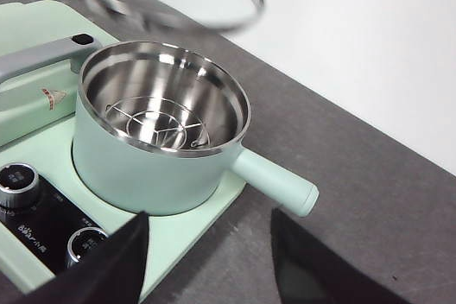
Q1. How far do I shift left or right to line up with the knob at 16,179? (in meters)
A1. left: 0.154

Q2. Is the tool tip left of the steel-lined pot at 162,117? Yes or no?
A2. No

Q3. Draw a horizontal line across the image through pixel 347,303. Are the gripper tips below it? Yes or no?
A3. No

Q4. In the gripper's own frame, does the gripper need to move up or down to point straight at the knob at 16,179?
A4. down

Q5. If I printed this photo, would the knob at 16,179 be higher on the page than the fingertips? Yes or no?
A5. Yes

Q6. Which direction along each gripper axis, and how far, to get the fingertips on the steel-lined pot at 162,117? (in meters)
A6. left: 0.048 / down: 0.062 / forward: 0.276

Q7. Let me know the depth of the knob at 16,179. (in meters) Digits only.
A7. 0.312

